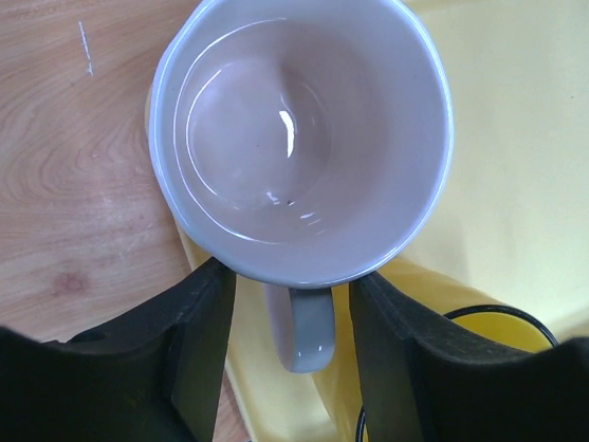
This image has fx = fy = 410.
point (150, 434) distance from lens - 6.9 centimetres
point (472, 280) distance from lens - 24.1 centimetres
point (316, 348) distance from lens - 13.7 centimetres
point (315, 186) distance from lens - 18.0 centimetres
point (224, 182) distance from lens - 18.4 centimetres
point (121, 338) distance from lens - 7.3 centimetres
